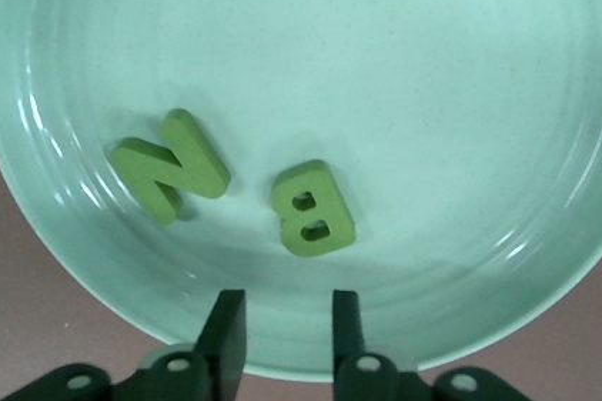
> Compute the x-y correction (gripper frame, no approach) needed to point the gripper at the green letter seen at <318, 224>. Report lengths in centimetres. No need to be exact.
1 centimetre to the right, then 3 centimetres up
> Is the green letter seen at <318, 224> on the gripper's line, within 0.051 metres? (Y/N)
Y
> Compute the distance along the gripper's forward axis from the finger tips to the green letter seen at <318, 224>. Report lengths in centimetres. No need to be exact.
3 centimetres
